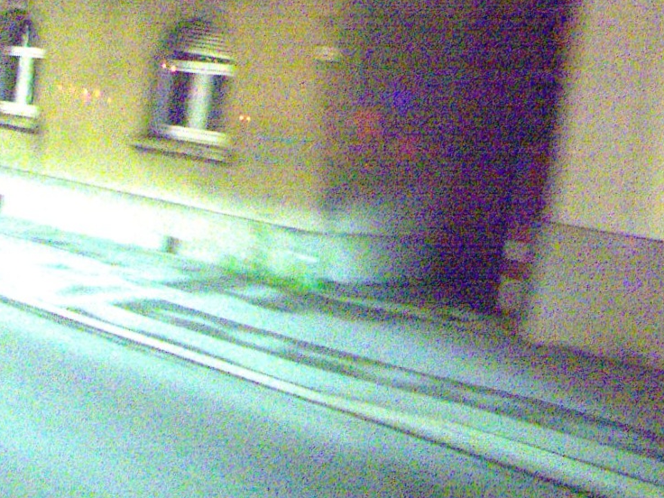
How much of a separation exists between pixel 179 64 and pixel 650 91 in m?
6.80

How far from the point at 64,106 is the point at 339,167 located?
16.7 feet

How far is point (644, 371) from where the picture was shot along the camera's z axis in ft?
24.4

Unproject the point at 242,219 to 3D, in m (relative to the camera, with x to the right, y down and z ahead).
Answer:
(-1.04, -0.34, 11.05)

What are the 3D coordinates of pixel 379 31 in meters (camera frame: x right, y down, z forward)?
(0.57, -2.48, 10.51)

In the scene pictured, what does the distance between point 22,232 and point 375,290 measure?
5.15 m

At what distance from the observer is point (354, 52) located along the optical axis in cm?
1011

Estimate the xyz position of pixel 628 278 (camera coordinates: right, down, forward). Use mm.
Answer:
(2630, 263, 7652)

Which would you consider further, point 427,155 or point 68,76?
point 68,76

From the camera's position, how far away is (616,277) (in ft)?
25.3

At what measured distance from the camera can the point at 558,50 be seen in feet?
47.2

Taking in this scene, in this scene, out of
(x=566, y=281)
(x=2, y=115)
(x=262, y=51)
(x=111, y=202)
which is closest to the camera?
(x=566, y=281)

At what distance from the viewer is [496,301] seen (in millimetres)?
11047

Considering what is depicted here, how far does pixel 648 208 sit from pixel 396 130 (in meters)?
4.11

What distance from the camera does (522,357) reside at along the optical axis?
779 cm

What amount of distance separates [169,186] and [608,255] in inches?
245

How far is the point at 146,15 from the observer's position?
482 inches

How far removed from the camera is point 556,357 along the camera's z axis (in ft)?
25.7

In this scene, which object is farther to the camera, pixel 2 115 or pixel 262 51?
pixel 2 115

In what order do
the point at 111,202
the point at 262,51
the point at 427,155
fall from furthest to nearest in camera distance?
the point at 111,202 > the point at 427,155 > the point at 262,51

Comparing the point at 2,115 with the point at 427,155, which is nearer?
the point at 427,155

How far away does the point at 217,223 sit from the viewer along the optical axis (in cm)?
1120

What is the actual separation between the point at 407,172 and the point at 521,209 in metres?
3.71
